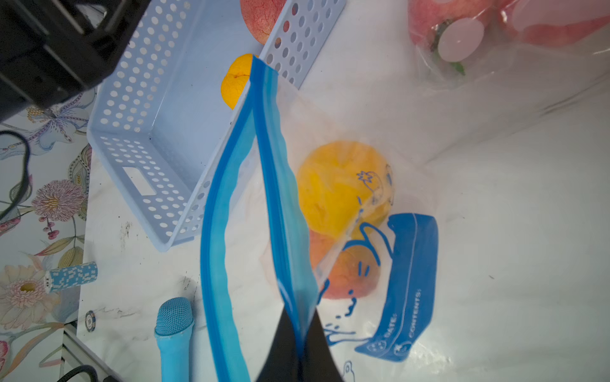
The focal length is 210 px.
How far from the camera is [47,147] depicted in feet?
1.56

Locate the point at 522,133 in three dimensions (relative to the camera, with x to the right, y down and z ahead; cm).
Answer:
(17.6, -3.6, 16.7)

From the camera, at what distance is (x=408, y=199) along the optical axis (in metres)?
0.20

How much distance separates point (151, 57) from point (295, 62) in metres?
0.25

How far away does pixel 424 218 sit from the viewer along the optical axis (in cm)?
19.3

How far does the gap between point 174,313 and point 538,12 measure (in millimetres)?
433

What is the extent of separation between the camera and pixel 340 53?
0.770 feet

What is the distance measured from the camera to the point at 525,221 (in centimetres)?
16.4

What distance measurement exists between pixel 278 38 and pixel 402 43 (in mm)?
122

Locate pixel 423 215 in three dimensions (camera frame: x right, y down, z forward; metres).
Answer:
(0.115, 0.028, 0.194)

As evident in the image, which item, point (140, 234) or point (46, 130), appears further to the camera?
point (46, 130)

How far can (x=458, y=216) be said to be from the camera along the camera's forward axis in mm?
183

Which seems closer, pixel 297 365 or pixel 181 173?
pixel 297 365

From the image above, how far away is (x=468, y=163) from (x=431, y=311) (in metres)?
0.12

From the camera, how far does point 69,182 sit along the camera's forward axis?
1.684 ft

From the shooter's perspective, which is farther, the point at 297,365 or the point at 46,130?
the point at 46,130

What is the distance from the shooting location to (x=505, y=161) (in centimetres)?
17.0
